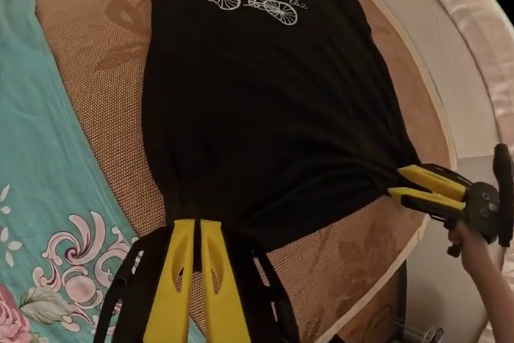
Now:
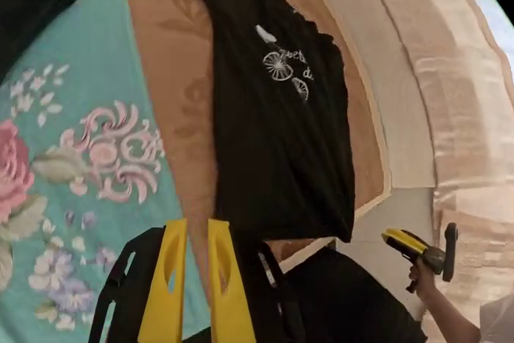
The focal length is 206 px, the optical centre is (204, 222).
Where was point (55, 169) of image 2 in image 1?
[43, 310]
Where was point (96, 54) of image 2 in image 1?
[31, 156]
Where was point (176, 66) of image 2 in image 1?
[134, 124]
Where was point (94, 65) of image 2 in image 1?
[33, 174]
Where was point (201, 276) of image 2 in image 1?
out of view
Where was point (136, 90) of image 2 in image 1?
[89, 188]
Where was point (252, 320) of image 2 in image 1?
on the gripper
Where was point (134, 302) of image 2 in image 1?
on the gripper
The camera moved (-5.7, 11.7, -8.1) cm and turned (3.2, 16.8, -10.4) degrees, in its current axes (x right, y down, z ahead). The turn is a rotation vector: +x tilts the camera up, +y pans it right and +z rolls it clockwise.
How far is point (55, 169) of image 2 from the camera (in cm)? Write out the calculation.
Match in image 1: (43, 310)
Lens distortion: too large to triangulate
Depth by eye ~ 17.9 cm
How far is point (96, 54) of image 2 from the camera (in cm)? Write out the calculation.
Match in image 1: (31, 156)
Lens distortion: too large to triangulate
Depth by eye ~ 18.3 cm
